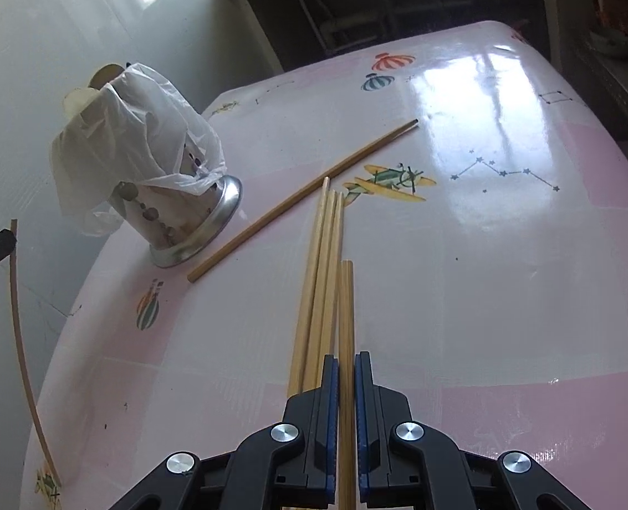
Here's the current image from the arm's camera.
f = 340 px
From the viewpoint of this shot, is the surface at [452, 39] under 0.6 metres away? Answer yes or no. Yes
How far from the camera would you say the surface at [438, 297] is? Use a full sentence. The surface at [438, 297] lies at roughly 0.17 metres from the camera.
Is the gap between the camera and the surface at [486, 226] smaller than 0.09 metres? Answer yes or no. No
